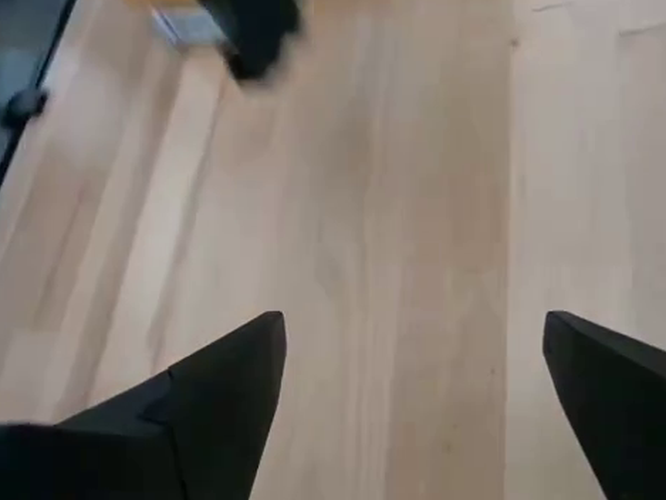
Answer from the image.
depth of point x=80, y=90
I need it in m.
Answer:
0.417 m
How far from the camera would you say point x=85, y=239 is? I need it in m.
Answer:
0.338 m
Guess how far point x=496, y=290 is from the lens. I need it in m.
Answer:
0.192 m
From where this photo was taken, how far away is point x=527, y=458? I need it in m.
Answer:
0.165 m
